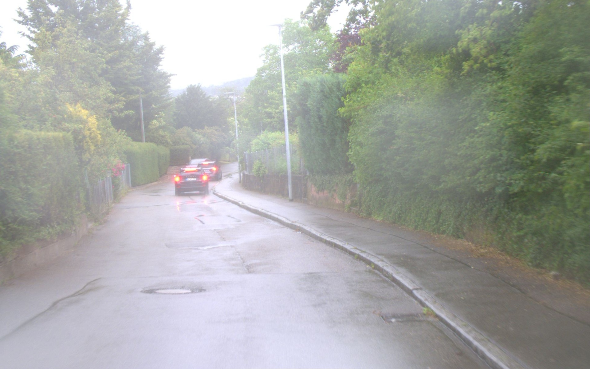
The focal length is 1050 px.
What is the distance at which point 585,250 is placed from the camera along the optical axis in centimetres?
1093

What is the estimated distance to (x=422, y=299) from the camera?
11.3 meters

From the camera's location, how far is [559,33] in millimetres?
10789

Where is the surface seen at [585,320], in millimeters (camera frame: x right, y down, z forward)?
(2512, 1193, 9031)

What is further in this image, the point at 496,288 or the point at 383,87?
the point at 383,87

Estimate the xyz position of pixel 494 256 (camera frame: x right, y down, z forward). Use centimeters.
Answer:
(274, 102, 1430)

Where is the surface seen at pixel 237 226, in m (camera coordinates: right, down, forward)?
(-1.41, 1.15, 26.50)

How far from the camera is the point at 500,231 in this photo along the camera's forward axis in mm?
14868

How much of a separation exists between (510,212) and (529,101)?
3.27m

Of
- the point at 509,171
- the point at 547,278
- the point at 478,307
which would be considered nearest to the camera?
the point at 478,307

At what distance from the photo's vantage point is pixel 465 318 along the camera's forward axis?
972cm

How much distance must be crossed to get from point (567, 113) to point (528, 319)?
79.0 inches

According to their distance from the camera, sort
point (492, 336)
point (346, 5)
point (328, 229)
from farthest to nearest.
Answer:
point (328, 229) > point (346, 5) > point (492, 336)

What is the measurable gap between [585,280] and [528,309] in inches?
50.8

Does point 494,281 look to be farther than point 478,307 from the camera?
Yes

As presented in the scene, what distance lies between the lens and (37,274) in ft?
50.8

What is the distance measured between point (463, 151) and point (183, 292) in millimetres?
4780

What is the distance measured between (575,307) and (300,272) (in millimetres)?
5748

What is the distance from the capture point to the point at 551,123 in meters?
10.9

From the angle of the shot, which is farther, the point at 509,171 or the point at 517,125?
the point at 509,171

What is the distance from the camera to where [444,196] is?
18131mm

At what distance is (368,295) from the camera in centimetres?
1215

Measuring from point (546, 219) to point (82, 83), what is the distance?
2085 cm
